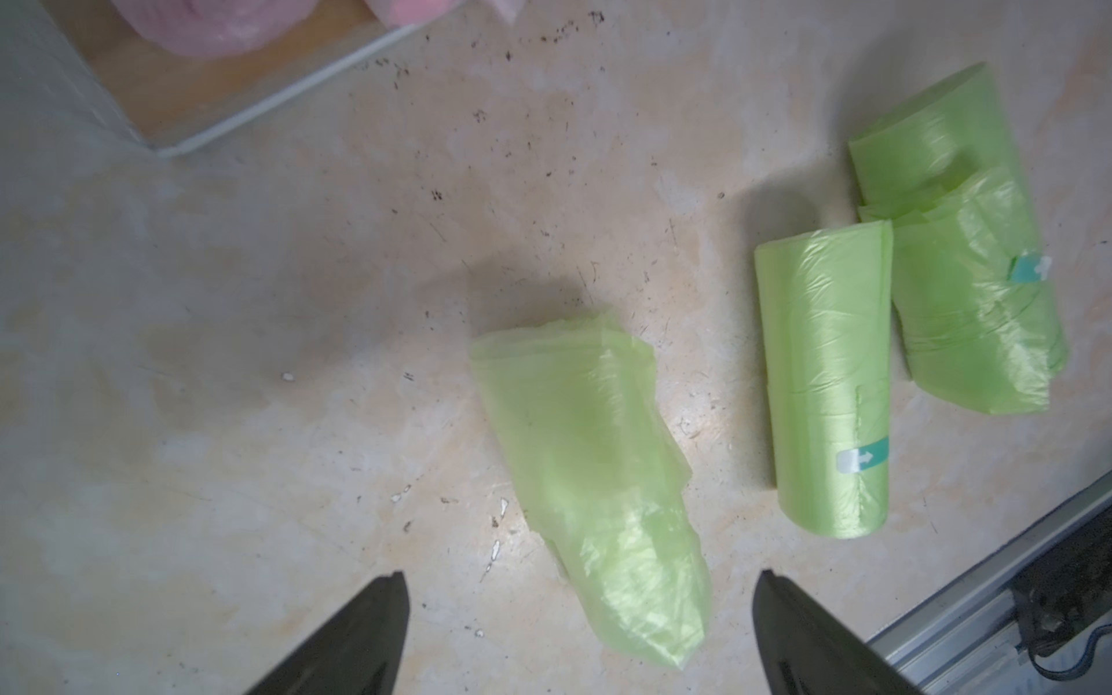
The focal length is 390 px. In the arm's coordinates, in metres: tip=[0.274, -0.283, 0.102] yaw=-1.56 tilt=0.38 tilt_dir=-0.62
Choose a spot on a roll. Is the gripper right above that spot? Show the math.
Roll: pixel (824, 273)
Going straight down, the gripper lands at: (549, 524)
Gap right in the picture: about 0.114 m
Gap up in the picture: about 0.074 m
Picture right, in the arm's axes = (cos(yaw), sin(yaw)) = (cos(-1.56), sin(-1.56)) = (0.011, -1.000)
Picture up, in the arm's axes = (-sin(yaw), cos(yaw)) = (1.000, 0.011)
Move = gap right * picture right + gap up * picture up = 0.114 * (0.011, -1.000) + 0.074 * (1.000, 0.011) = (0.075, -0.113) m
Goal = tip + move = (0.274, -0.283) + (0.075, -0.113) = (0.349, -0.396) m
Length of the move = sqrt(0.075^2 + (-0.113)^2) = 0.136 m
Lined up (within 0.02 m)? 0.136 >= 0.02, so no
